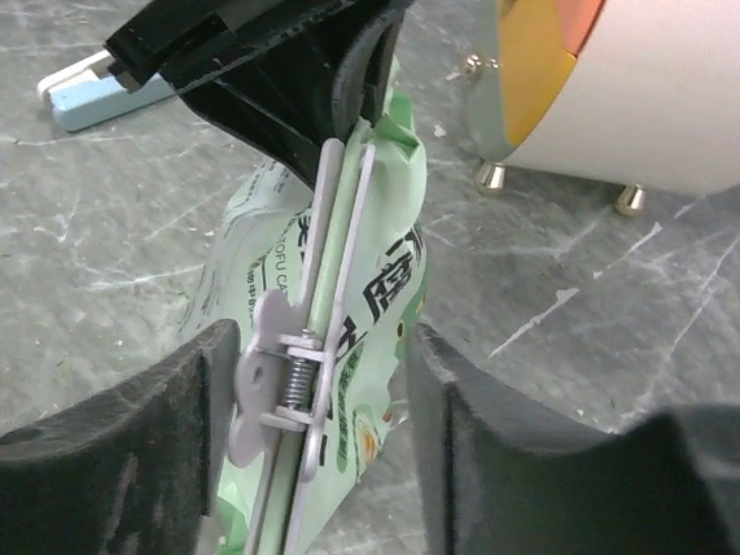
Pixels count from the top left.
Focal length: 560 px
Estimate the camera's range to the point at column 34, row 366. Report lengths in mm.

approx. 355 mm

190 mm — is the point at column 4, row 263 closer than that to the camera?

no

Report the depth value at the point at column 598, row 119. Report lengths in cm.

approx. 35.0 cm

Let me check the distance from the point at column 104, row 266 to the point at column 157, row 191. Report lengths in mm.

approx. 72 mm

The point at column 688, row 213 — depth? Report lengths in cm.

approx. 51.1 cm

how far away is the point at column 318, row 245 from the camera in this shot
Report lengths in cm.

approx. 15.8 cm

